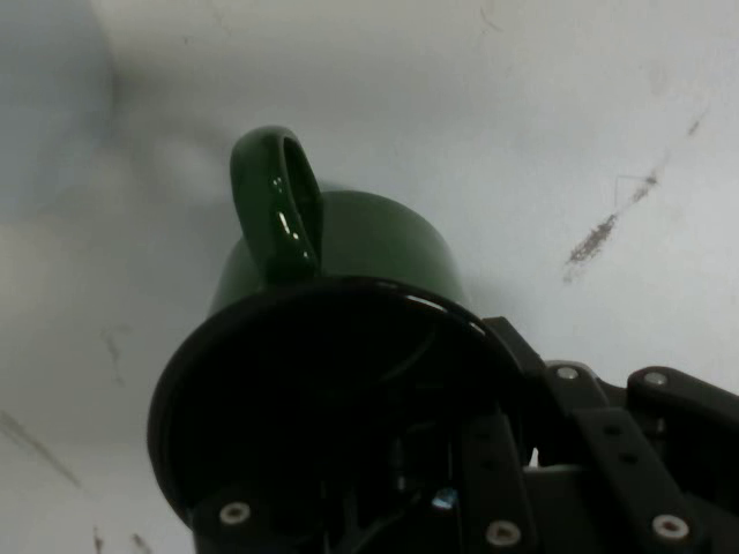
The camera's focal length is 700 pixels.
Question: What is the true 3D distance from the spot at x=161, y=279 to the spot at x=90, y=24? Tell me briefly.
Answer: About 8.2 cm apart.

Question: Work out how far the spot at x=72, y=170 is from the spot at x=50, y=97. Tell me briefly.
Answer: Just about 2.3 cm.

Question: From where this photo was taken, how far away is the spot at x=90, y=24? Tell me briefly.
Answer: Approximately 21.5 cm.

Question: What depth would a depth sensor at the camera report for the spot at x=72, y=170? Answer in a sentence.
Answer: Its depth is about 22.4 cm.

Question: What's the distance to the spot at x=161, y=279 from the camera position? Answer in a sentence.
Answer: That's 23.3 cm.

